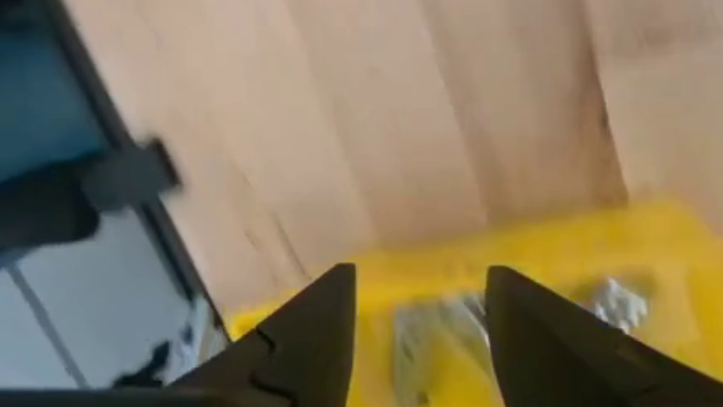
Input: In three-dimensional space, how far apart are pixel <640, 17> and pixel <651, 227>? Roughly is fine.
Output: 6 centimetres
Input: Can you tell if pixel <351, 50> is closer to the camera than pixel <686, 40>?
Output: No
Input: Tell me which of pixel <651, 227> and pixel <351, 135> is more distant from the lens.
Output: Pixel <351, 135>
